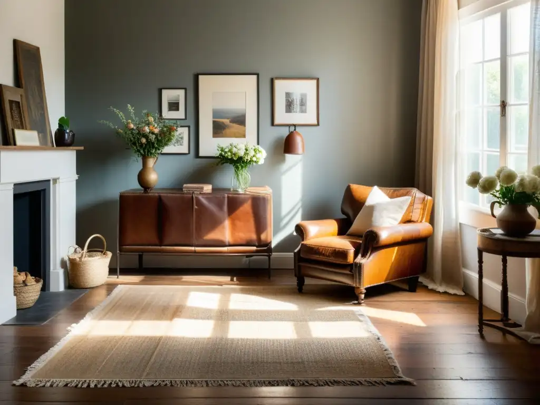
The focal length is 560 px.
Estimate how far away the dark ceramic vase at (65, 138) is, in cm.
514.8
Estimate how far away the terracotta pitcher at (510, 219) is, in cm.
352.3
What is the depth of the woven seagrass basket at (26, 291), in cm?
434.8
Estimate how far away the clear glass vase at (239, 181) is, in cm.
559.0
